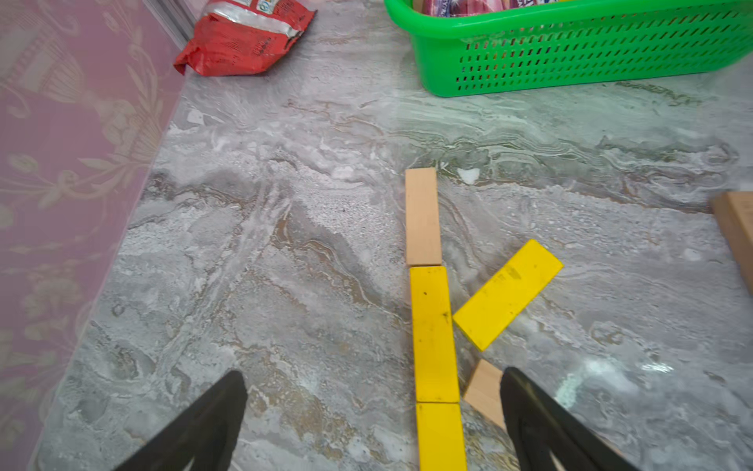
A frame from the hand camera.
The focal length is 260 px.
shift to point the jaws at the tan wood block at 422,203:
Right: 4.4 cm, up: 0.1 cm.
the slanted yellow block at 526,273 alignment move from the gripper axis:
Right: 11.8 cm, down: 3.1 cm.
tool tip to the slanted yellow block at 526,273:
16.1 cm.
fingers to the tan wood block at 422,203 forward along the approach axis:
16.1 cm.
